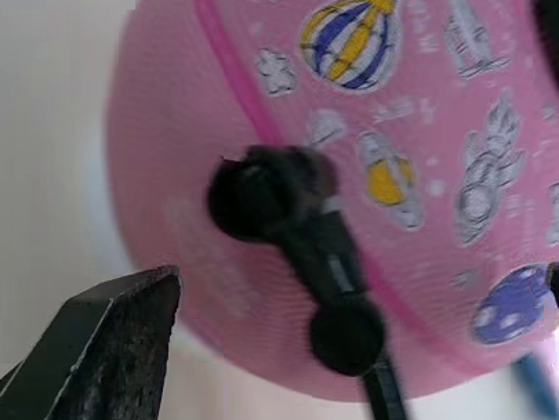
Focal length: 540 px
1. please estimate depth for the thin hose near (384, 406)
98 mm.
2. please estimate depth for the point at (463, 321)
119 mm.
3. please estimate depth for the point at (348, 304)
94 mm.
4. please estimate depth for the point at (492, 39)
120 mm.
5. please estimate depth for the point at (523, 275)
120 mm.
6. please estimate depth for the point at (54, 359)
64 mm.
